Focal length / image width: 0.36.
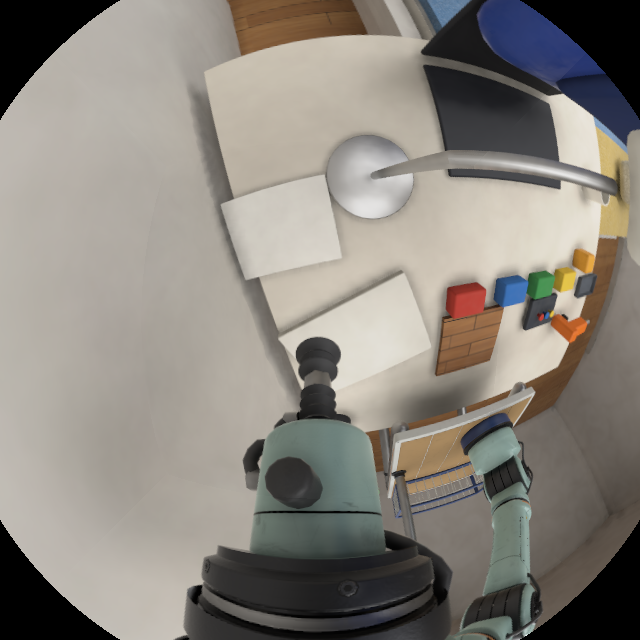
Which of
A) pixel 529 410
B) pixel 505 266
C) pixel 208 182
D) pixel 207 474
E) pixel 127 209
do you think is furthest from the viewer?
pixel 529 410

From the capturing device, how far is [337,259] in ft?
1.556

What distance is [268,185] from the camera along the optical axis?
0.388 meters

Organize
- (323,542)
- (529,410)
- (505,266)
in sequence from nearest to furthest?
(323,542) → (505,266) → (529,410)

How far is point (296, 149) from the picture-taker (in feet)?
1.151

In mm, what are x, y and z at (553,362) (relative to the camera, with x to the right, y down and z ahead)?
(1178, 214, 698)

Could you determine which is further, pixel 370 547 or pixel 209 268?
pixel 209 268

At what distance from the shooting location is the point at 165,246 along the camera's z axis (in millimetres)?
244

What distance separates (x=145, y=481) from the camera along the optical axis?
0.134 m

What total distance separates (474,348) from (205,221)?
2.547 feet

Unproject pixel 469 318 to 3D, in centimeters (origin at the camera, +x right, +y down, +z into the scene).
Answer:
(41.0, -0.4, 53.2)

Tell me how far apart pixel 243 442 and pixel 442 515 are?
349.0 centimetres

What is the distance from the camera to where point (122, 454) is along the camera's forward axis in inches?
4.85

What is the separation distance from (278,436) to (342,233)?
44.0 cm

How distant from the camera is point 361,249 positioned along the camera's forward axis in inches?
18.20

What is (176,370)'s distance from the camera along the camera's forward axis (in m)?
0.237

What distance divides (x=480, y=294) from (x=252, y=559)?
606 millimetres

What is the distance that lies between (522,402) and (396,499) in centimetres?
62.3

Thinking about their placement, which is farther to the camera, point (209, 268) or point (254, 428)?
point (254, 428)

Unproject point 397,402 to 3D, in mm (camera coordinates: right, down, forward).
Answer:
(274, 292, 736)

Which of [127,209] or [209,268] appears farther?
[209,268]

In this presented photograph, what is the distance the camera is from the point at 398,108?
29.5 cm

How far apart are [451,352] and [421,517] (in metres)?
3.175
